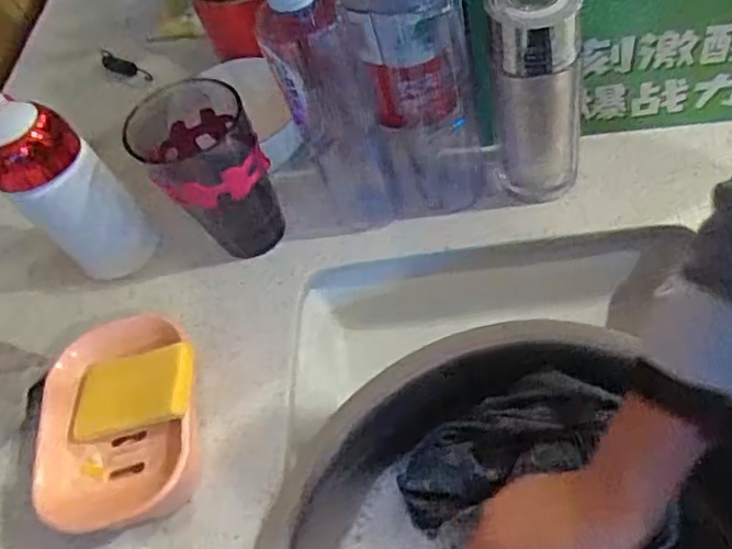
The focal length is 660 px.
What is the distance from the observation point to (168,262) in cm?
62.0

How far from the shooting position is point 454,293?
60.3 centimetres

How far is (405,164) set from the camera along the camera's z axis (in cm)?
61.0

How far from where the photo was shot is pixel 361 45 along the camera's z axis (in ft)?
1.69

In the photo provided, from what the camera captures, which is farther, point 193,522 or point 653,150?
point 653,150

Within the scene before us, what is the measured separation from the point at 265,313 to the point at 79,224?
0.513 feet

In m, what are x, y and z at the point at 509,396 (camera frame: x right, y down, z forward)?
(0.111, 0.093, 0.499)

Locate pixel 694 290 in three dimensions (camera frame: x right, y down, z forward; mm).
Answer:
(167, 9, 314)

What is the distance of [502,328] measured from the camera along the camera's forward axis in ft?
1.66

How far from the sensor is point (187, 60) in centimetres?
77.4

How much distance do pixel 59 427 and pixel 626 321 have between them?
0.46m

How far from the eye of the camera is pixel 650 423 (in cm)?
33.0

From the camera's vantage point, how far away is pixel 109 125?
779mm

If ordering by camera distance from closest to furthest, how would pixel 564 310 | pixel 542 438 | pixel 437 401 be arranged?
pixel 542 438
pixel 437 401
pixel 564 310

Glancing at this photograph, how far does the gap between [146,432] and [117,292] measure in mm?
152

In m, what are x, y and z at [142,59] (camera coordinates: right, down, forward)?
(-0.249, -0.247, 0.799)

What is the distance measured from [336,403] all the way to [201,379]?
0.13 metres

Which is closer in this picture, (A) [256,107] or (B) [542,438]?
(B) [542,438]

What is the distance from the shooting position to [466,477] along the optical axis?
482 mm

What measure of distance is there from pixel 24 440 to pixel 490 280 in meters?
0.37

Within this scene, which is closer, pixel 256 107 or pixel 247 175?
pixel 247 175

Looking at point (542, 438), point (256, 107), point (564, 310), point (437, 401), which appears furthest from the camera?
point (256, 107)

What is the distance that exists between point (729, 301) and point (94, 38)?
77.5cm
